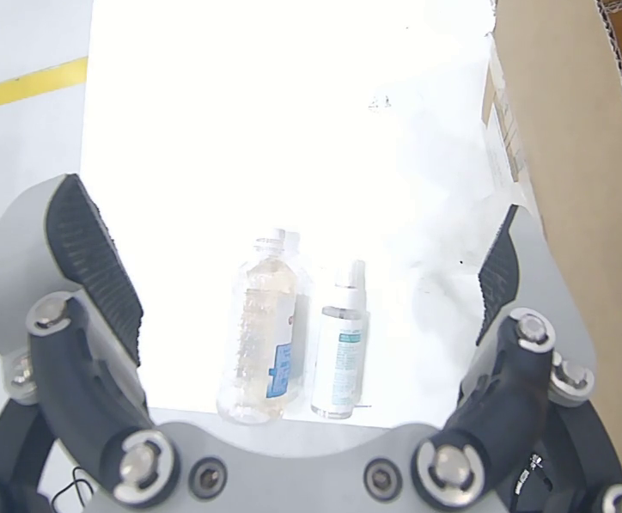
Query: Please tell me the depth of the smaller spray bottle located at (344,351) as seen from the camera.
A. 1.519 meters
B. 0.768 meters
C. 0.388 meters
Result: C.
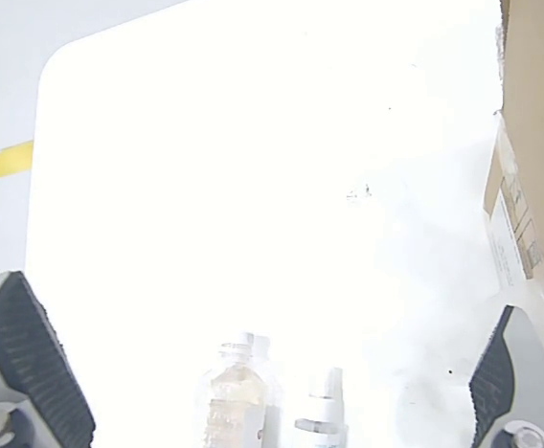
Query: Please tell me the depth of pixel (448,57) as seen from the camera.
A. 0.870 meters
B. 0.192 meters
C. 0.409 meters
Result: C.
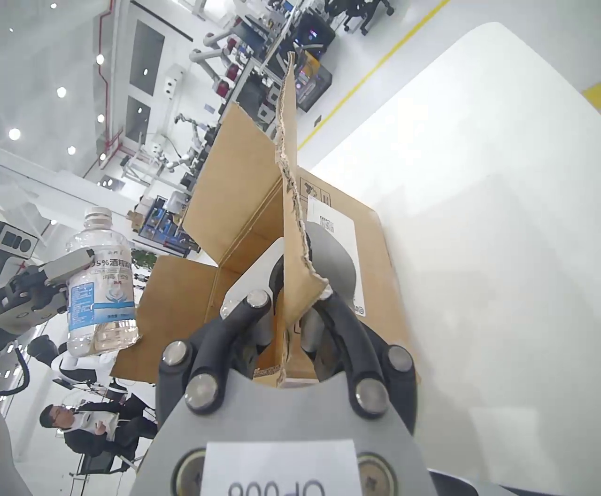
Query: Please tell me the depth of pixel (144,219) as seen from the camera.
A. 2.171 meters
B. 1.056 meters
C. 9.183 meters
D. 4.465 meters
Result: D.
